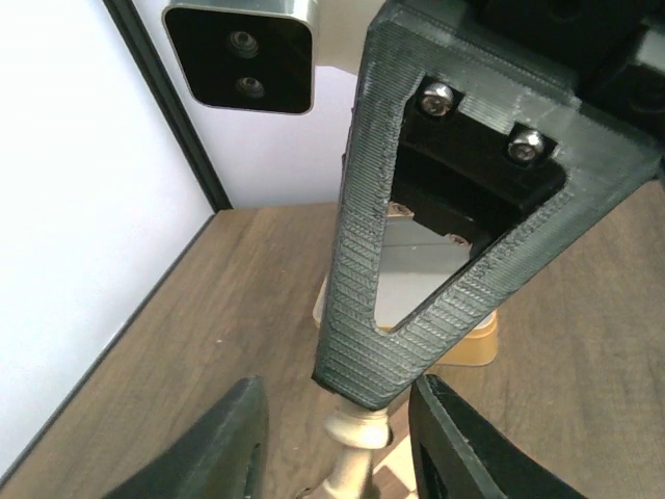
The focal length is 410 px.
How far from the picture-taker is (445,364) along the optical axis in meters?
0.407

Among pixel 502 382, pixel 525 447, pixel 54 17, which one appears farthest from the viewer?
pixel 54 17

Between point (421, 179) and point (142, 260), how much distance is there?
2.151ft

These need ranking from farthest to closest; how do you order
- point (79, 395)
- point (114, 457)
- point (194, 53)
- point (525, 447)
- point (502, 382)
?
point (79, 395), point (114, 457), point (502, 382), point (525, 447), point (194, 53)

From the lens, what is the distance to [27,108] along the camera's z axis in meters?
0.509

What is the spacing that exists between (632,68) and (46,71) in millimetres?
668

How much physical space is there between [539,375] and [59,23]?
731mm

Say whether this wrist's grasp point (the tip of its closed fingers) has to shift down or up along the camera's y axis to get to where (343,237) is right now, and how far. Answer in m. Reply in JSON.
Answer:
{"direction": "up", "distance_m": 0.038}

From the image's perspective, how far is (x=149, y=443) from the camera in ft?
1.409

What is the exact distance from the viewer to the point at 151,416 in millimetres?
456

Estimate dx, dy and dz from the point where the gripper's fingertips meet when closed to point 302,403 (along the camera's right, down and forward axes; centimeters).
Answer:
(-3.5, 12.0, 32.2)

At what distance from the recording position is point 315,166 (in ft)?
2.433

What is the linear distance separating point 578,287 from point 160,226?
638mm

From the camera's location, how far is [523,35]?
8.2cm

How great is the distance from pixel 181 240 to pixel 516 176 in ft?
2.436

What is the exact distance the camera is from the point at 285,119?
0.696 meters

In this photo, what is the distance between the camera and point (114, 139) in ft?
2.055

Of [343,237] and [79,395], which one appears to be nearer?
[343,237]

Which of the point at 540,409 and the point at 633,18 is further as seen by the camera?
the point at 540,409

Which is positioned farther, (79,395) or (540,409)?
(79,395)

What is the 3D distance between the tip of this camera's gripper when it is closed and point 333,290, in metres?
0.029

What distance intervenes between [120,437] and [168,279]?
270 millimetres

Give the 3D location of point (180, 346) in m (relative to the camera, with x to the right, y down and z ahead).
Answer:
(-0.205, 0.122, 0.531)

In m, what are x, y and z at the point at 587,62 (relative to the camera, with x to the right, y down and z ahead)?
(0.050, -0.038, 0.080)

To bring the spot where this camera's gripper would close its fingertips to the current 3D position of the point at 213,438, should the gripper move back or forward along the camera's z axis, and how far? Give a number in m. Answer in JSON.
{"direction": "back", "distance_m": 0.031}

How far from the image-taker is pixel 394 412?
1.199 feet

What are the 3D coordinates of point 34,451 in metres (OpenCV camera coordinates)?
(-0.346, 0.227, 0.461)
